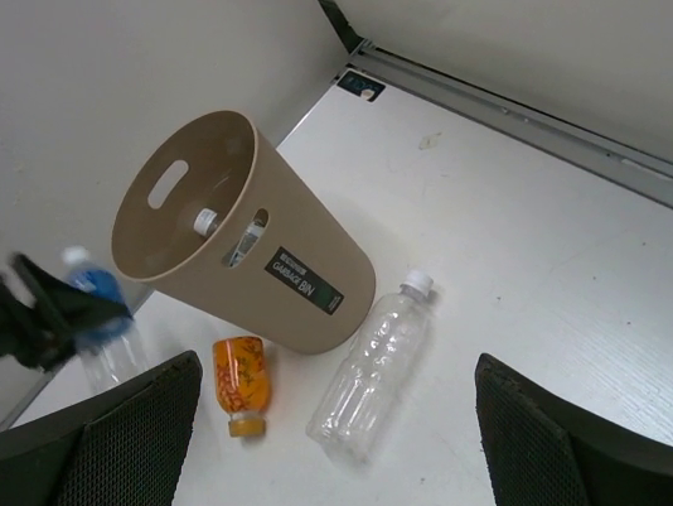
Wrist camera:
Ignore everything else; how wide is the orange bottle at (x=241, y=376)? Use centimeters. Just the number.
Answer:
6.4
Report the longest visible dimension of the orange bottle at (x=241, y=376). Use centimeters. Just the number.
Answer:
12.0
